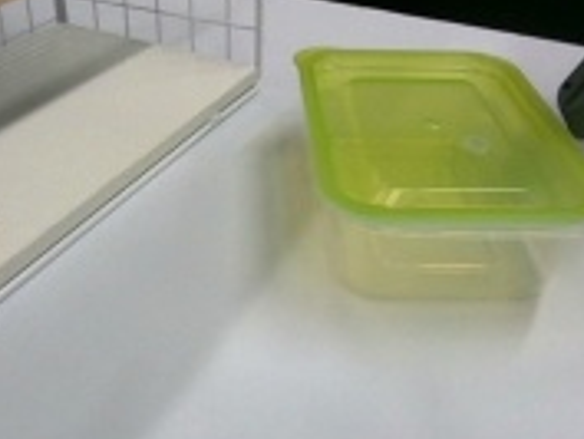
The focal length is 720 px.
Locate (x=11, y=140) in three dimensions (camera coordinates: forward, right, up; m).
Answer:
(0.349, -0.140, 0.039)

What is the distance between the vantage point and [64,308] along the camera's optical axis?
10.86 inches

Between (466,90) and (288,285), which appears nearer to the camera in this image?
(288,285)

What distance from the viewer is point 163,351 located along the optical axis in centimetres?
26.1

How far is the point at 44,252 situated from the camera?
0.963 ft

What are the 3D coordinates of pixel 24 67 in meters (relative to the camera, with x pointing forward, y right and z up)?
(0.419, -0.162, 0.091)

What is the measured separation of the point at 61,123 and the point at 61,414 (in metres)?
0.177

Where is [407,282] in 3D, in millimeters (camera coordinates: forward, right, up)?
(300, 47, -25)

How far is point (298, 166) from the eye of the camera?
0.370 metres

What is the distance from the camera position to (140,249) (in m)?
0.307

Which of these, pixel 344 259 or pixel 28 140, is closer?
pixel 344 259

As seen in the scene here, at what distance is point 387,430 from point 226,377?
0.057m

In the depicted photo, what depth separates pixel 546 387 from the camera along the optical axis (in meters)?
0.258

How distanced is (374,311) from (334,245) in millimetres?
44

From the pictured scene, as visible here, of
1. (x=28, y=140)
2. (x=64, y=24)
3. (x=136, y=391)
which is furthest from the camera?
(x=64, y=24)

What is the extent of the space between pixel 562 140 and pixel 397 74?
94 mm

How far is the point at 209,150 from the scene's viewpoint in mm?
379

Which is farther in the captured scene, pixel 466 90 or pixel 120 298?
pixel 466 90

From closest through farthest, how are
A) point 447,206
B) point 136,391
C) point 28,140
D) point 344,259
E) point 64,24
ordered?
point 136,391
point 447,206
point 344,259
point 28,140
point 64,24

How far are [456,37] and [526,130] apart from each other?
8.74 inches

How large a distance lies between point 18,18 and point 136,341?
1.058 feet

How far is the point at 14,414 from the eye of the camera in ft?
0.768

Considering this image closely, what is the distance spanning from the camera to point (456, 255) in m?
0.317
